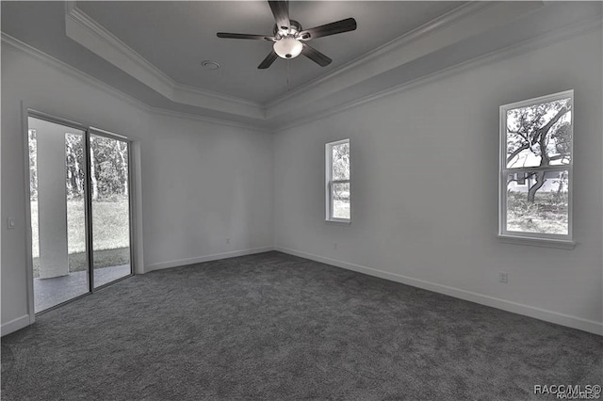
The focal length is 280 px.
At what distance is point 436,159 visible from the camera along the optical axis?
3.66 meters

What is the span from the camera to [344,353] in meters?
2.29

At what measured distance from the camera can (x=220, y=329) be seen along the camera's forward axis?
8.91 ft

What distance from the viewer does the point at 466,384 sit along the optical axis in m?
1.91

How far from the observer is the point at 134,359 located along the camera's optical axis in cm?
223

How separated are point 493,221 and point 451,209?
1.53 ft

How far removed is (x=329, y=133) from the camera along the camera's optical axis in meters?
5.13

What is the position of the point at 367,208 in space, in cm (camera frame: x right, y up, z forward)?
(105, -13, 449)

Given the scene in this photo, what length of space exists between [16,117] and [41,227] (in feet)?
6.22

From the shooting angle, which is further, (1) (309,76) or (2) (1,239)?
(1) (309,76)

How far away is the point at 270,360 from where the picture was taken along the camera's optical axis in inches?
87.0

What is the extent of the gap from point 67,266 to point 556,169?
6.28 meters

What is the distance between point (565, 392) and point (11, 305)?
4.53 metres

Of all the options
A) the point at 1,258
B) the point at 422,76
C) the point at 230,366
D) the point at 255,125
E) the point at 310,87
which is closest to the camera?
the point at 230,366

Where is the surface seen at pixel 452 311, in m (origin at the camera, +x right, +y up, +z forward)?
(1.64, -1.20, 3.08)

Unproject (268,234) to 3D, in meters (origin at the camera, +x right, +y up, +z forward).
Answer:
(-0.75, -0.77, 6.39)

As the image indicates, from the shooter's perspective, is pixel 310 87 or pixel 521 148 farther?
pixel 310 87

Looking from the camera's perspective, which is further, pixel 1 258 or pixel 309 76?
pixel 309 76

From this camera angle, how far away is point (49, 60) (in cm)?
305

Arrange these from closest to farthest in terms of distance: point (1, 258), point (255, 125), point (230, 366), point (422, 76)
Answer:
point (230, 366)
point (1, 258)
point (422, 76)
point (255, 125)

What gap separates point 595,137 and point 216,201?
5.34m

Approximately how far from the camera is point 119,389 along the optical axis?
6.16ft

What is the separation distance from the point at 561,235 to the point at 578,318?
77cm
